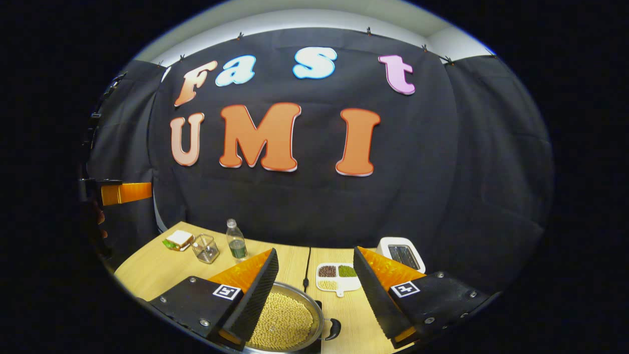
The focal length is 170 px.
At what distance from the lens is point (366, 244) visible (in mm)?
664

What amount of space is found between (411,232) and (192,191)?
1096 mm

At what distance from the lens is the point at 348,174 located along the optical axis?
53.4cm

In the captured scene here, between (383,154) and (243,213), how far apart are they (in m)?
0.622

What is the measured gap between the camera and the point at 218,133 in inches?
21.20

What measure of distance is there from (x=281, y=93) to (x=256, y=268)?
1.882 feet

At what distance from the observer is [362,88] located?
0.439 meters

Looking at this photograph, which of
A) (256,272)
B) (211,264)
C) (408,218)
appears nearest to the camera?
(256,272)

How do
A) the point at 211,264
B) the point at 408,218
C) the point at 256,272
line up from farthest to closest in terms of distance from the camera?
the point at 408,218, the point at 211,264, the point at 256,272

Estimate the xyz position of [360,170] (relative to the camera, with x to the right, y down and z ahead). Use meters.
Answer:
(0.155, -0.025, 0.524)

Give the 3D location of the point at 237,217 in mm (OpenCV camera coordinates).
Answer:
(-355, 206, 651)

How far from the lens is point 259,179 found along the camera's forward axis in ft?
1.874

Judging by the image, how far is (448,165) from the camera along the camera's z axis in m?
0.492

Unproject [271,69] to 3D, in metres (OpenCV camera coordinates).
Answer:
(-0.156, -0.444, 0.441)

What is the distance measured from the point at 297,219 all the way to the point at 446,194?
0.684 meters

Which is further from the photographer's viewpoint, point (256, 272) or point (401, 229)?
point (401, 229)

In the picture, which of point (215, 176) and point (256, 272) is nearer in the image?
point (256, 272)

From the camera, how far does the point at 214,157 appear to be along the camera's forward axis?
0.568 metres

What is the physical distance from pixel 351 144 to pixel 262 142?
0.304 metres

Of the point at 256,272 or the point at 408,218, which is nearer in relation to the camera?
the point at 256,272

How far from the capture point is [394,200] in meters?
0.558

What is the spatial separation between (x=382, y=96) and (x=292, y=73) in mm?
324

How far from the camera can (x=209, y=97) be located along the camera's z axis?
18.99 inches
